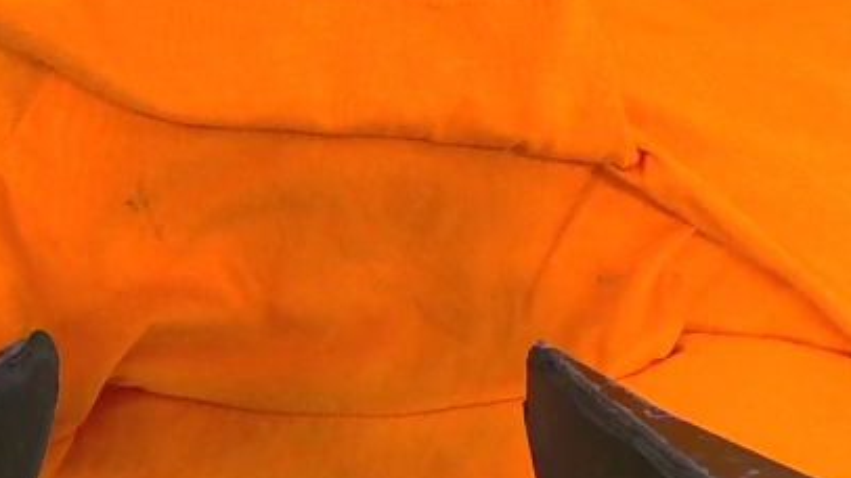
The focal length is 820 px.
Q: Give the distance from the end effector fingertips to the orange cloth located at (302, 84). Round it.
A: 6 centimeters.
